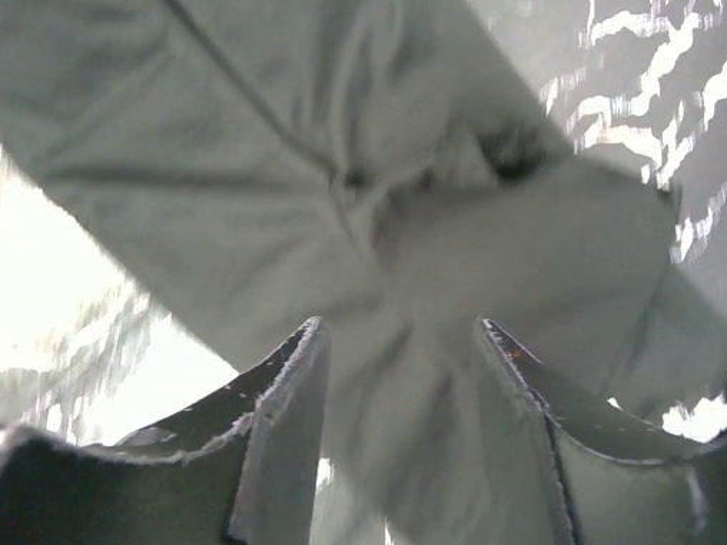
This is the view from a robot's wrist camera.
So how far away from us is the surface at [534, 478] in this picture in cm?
8.0

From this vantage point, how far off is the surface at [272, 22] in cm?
27.6

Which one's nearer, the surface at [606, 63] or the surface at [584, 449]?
surface at [584, 449]

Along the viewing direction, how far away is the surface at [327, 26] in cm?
27.7

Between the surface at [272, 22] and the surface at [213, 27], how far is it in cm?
2.9

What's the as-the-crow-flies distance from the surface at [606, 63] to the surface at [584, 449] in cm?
27.3

